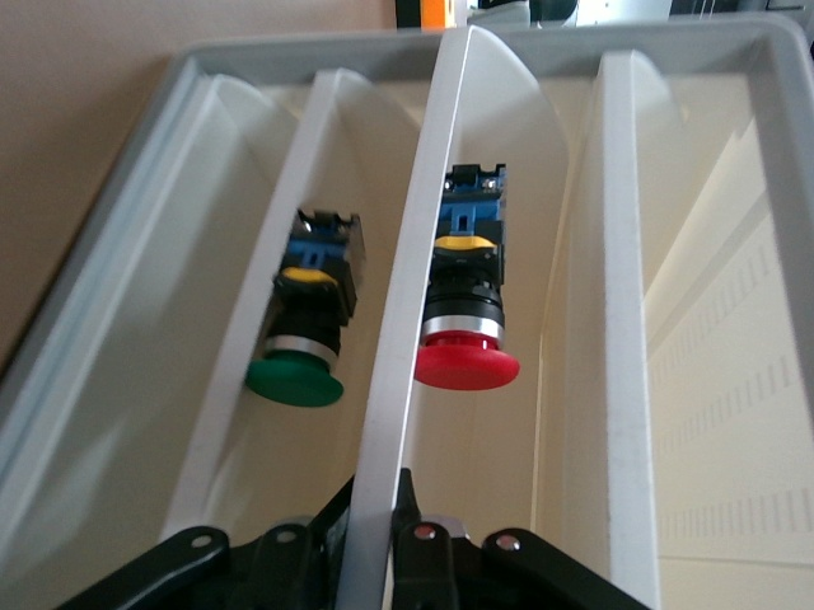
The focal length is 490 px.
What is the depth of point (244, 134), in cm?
27.3
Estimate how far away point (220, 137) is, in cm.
26.0
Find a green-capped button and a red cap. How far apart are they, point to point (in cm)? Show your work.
Green-capped button: at (293, 378), depth: about 17.9 cm
Red cap: at (455, 361), depth: about 16.6 cm
Offset in the image plane: about 5.8 cm
Depth offset = 17.9 - 16.6 = 1.3 cm
Total distance = sqrt(offset in the image plane^2 + depth offset^2) = sqrt(5.8^2 + 1.3^2) = 5.9 cm
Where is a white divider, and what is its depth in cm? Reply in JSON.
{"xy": [120, 380], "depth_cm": 20.7}
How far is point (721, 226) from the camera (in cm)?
24.0
